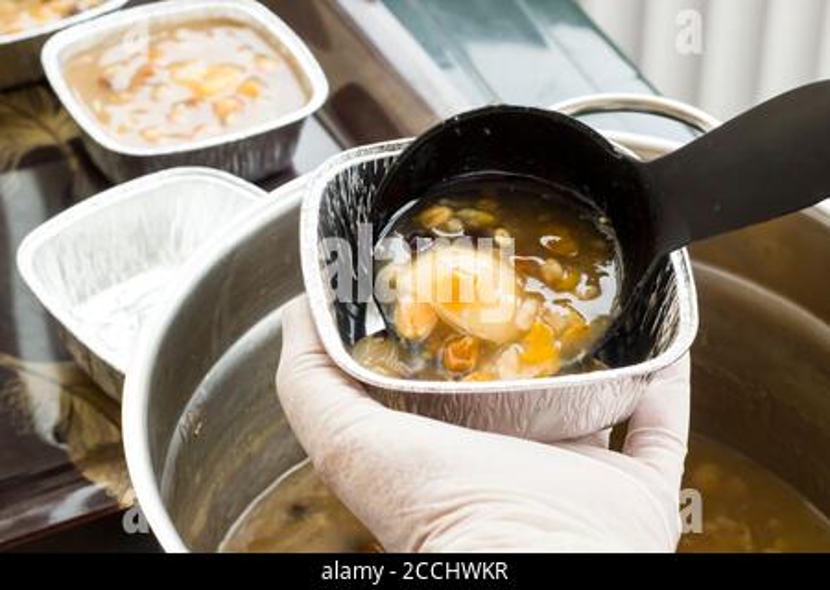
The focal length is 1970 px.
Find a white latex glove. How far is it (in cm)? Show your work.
Location: (484, 467)
Endpoints: (296, 430), (675, 504)
Apparent span = √((675 − 296)² + (504 − 430)²) = 386 px
Actual span ≈ 12.5 cm
Depth = focal length × actual span / apparent span = 1970 × 12.5 / 386 = 63.8 cm
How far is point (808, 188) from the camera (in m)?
0.632
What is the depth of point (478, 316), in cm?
66.0
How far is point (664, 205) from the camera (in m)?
0.667
